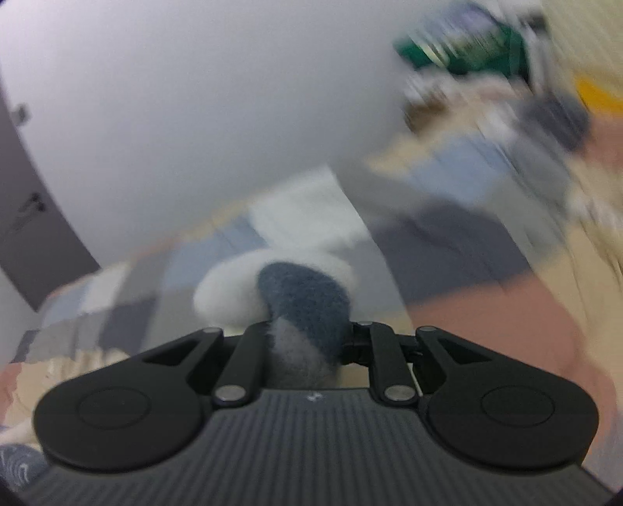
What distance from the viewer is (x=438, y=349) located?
0.08m

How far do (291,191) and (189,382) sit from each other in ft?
1.79

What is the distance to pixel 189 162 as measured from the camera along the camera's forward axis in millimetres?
1173

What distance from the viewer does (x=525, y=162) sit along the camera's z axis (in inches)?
16.68

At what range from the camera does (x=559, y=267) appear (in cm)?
27.7

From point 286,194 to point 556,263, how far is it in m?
0.50

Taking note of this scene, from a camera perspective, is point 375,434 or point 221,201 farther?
point 221,201

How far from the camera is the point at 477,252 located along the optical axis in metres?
0.35

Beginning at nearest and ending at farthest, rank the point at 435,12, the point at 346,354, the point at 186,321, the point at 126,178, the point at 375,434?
the point at 375,434 < the point at 346,354 < the point at 186,321 < the point at 435,12 < the point at 126,178

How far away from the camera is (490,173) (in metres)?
0.48

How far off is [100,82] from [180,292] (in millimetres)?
1158

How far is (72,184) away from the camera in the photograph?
110.0cm

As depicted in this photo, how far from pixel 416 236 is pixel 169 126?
1.15 meters

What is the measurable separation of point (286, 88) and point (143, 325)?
102.1 cm

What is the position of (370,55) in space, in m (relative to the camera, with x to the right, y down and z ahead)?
(0.217, -0.820, 1.030)

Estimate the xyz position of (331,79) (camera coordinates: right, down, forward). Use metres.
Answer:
(0.052, -0.710, 1.074)

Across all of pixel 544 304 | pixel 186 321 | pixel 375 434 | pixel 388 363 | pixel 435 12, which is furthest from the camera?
pixel 435 12

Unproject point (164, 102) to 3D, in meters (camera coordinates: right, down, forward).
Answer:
(-0.661, -0.630, 1.009)

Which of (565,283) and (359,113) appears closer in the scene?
(565,283)

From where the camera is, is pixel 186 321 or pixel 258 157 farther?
pixel 258 157

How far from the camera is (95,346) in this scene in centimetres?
49.8

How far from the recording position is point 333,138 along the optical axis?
1222mm

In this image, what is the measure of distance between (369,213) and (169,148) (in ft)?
3.45
